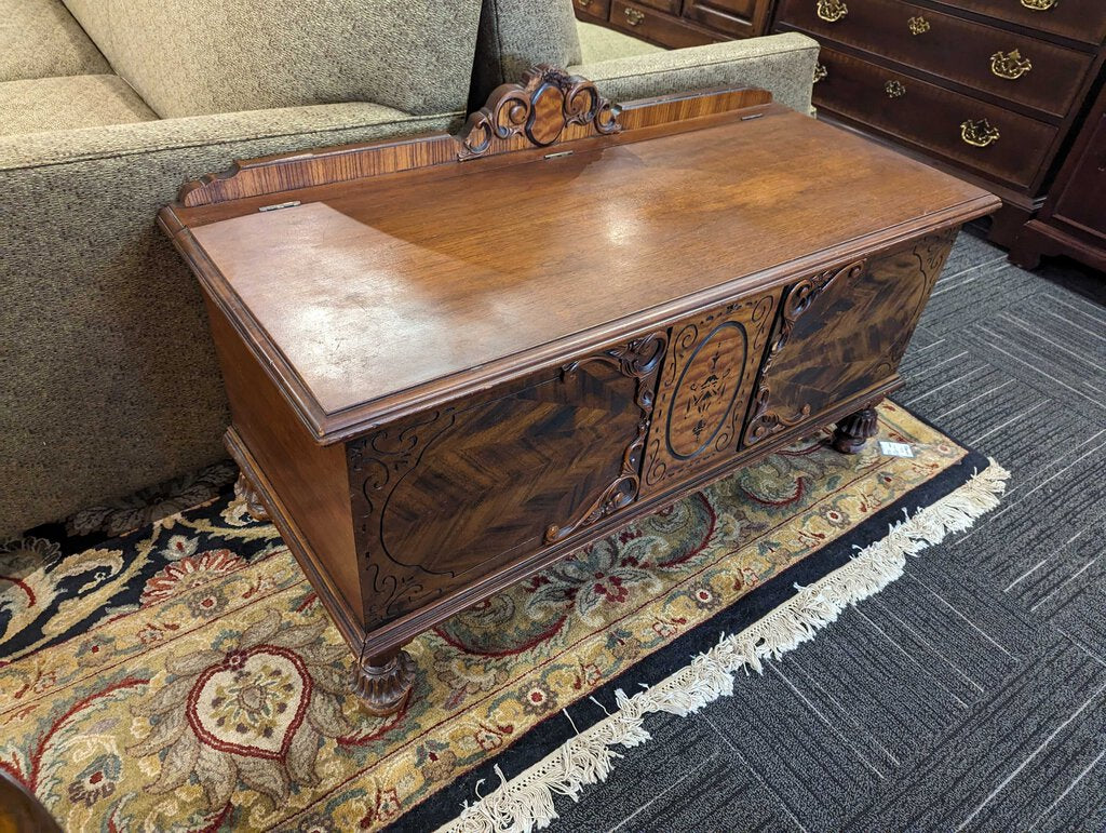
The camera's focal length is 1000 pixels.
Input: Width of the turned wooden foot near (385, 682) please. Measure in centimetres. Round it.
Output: I'd say 9cm.
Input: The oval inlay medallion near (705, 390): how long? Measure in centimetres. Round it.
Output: Around 24cm long.
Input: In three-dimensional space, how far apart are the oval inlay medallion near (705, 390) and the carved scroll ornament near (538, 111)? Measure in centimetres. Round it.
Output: About 55cm, straight-line.
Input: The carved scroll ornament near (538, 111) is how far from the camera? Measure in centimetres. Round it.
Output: Roughly 169cm.
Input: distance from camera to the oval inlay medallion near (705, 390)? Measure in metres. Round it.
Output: 1.61m or so.
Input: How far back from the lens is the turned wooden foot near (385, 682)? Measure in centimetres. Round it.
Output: About 154cm from the camera.
